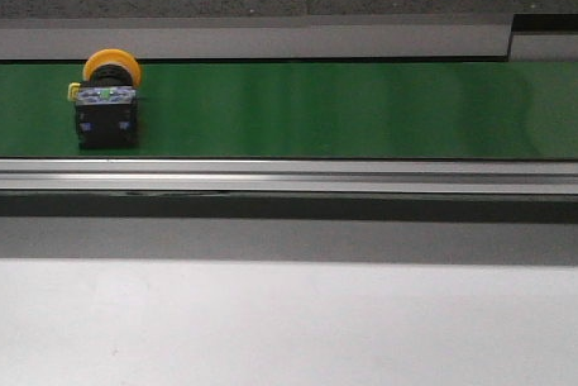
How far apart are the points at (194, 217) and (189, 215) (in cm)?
0.4
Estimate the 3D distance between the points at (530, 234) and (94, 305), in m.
0.273
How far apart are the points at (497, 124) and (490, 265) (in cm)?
8.5
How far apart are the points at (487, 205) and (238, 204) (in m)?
0.169
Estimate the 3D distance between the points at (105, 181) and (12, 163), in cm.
5.6
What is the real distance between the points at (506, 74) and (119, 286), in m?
0.317
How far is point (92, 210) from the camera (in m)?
0.429
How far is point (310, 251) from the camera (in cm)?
38.3
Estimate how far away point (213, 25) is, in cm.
68.3
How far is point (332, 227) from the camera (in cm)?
40.6
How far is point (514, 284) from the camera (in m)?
0.352
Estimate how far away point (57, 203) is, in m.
0.437
